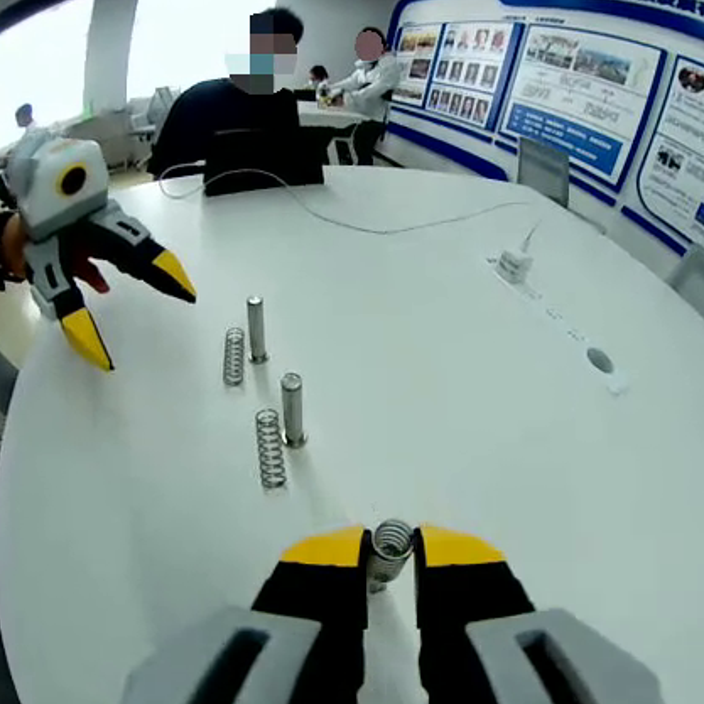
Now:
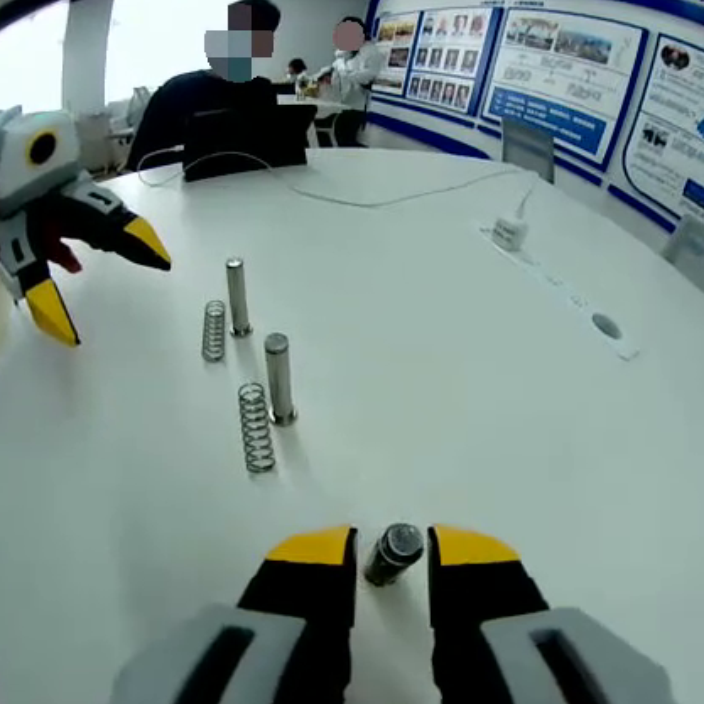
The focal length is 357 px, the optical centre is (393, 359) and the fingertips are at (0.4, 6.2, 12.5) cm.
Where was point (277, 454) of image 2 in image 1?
[288, 472]
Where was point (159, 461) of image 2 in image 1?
[183, 475]
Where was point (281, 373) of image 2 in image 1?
[294, 406]
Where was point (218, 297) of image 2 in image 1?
[238, 326]
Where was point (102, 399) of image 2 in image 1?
[130, 415]
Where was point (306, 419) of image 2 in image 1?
[316, 440]
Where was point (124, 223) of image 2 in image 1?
[152, 256]
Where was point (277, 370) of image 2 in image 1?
[291, 404]
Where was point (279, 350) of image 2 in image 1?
[293, 388]
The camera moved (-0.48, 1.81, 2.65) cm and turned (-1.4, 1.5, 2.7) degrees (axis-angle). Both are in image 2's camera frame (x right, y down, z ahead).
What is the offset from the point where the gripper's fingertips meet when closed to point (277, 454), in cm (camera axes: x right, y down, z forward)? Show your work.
Same point in image 1: (288, 472)
Lens distortion: too large to triangulate
Depth by eye ≈ 17.9 cm
Right of the camera ≈ -6.2 cm
Down from the camera ≈ 5.0 cm
Offset = (right, down, depth) − fingertips = (-6.2, 5.0, 17.9) − (0.4, 6.2, 12.5) = (-6.6, -1.2, 5.4) cm
Between the fingers? no
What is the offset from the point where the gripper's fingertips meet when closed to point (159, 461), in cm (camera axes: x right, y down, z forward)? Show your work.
Same point in image 1: (183, 475)
Lens distortion: too large to triangulate
Depth by eye ≈ 15.7 cm
Right of the camera ≈ -12.7 cm
Down from the camera ≈ 5.5 cm
Offset = (right, down, depth) − fingertips = (-12.7, 5.5, 15.7) − (0.4, 6.2, 12.5) = (-13.1, -0.7, 3.2) cm
Between the fingers? no
